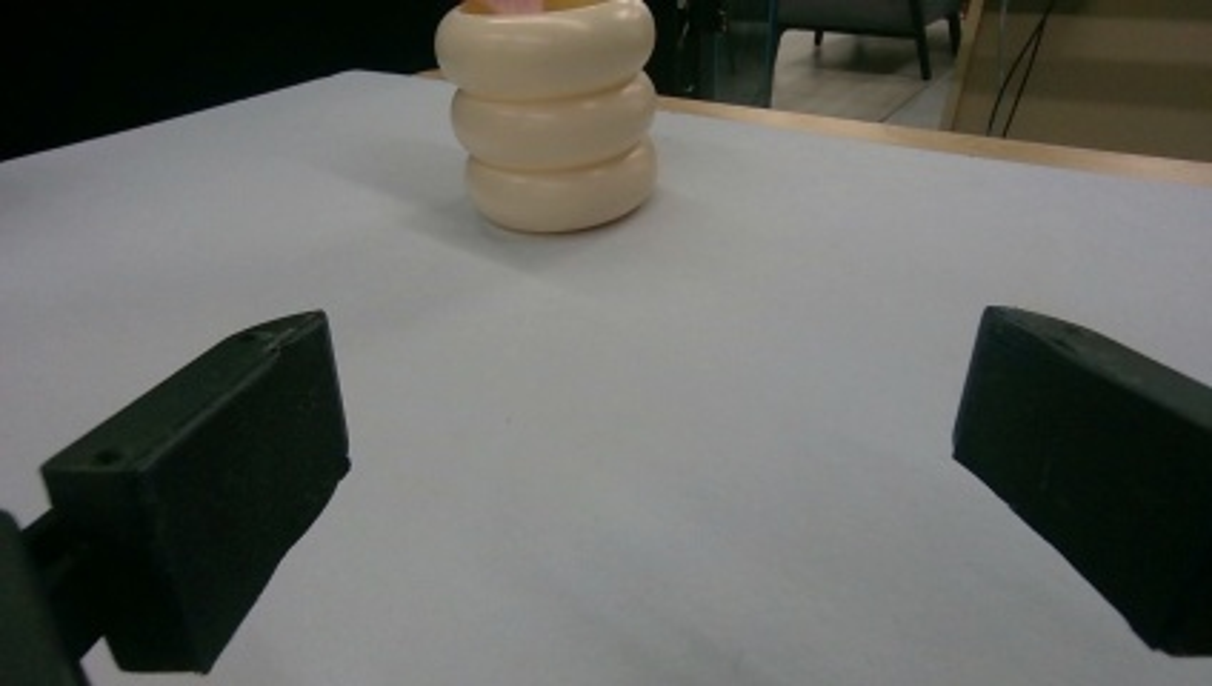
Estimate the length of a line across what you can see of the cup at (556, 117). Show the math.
True size ≈ 9.5 cm
Edge pixels: (453, 117), (653, 117)
Size in the image = 653 − 453 = 200 px
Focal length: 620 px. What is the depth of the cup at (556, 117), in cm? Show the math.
Distance = focal length × true size ÷ size in the image = 620 × 9.5 ÷ 200 = 29.4 cm
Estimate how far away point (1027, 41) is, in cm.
121.4
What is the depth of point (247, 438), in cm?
6.9
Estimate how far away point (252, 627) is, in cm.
15.2
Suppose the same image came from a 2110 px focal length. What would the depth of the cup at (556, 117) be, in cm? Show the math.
Distance = focal length × true size ÷ size in the image = 2110 × 9.5 ÷ 200 = 100.2 cm
